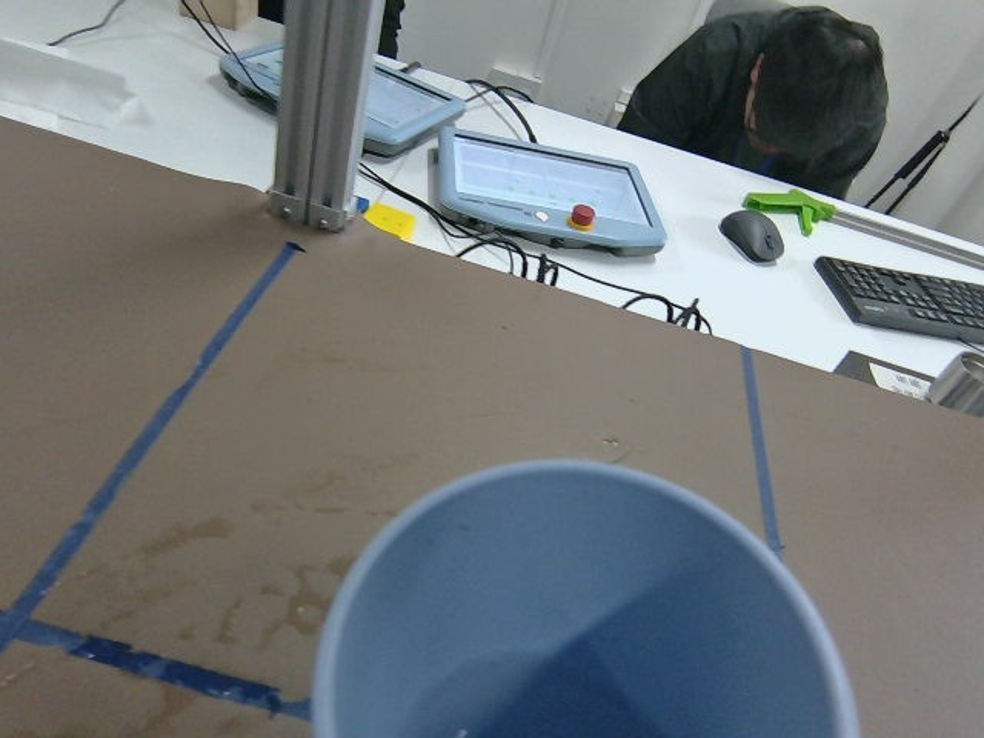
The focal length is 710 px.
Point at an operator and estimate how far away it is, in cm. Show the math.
Pixel: (769, 85)
Edge pixels: (670, 53), (886, 120)
Size in the image = √((886 - 670)² + (120 - 53)²) = 226 px
Physical size ≈ 42.6 cm
Distance from the camera = focal length · physical size / size in the image = 710 · 42.6 / 226 = 133.8 cm
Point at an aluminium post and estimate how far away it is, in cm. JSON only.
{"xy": [323, 108], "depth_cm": 53.1}
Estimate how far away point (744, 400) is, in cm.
58.2
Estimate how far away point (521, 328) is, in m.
0.58
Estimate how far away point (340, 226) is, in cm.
59.8
